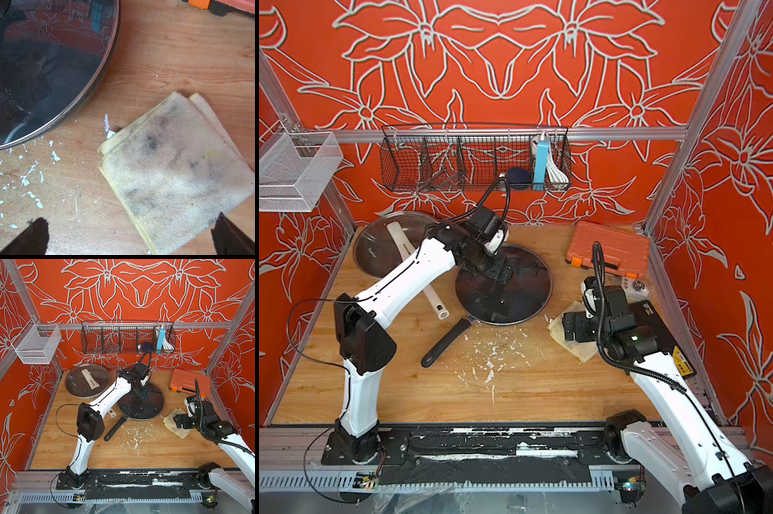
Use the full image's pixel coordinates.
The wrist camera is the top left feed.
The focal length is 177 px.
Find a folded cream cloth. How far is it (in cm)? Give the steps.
Pixel: (177, 174)
Opposite edges: (124, 207), (229, 136)
Size in pixels = √((229 - 124)² + (207 - 136)²) = 127 px
True size ≈ 16.5 cm
Depth = focal length × true size / size in pixels = 177 × 16.5 / 127 = 23.0 cm
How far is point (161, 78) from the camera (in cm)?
27.8
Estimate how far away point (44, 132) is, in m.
0.202
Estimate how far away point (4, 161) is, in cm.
27.6
